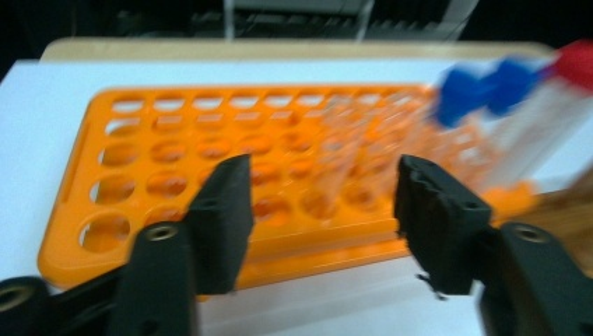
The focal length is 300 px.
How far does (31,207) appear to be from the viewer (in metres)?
0.17

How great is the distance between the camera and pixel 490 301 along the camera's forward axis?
6.7 centimetres

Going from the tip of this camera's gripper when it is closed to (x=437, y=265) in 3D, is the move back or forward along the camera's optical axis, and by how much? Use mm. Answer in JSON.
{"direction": "back", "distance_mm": 36}

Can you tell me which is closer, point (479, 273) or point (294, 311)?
point (479, 273)

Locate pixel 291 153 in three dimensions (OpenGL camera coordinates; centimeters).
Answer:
(-0.2, 0.8, -16.6)

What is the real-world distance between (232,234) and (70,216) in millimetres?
88

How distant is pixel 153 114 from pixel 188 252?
13.5cm

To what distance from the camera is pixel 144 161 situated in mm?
147

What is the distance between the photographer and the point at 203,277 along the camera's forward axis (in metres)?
0.07

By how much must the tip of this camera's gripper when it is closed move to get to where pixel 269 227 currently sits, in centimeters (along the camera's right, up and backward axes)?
(-2.2, -1.9, -1.9)

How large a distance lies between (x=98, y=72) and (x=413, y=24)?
251.1 centimetres

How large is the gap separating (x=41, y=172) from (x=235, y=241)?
18.3cm

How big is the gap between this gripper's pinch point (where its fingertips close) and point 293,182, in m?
0.04

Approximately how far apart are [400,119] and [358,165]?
6.1 cm

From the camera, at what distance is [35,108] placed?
0.755 ft

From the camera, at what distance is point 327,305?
15.7cm

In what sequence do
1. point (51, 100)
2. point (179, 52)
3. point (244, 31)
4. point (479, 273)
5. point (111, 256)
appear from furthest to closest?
point (244, 31) > point (179, 52) > point (51, 100) > point (111, 256) > point (479, 273)

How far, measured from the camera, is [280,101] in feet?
0.69

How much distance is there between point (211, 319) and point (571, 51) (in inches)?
7.36

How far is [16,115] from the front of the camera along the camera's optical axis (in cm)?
22.2

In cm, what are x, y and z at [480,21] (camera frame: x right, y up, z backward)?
(80.9, 63.9, -131.3)

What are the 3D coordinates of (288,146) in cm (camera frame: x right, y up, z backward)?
(-0.4, 1.2, -17.3)

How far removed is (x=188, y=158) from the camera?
0.501 ft

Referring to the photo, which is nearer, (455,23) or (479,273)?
(479,273)

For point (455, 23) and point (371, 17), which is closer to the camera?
point (371, 17)

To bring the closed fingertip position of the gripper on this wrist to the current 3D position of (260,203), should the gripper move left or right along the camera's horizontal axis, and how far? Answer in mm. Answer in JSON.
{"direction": "left", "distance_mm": 27}

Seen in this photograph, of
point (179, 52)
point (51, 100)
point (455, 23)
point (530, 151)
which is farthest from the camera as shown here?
point (455, 23)
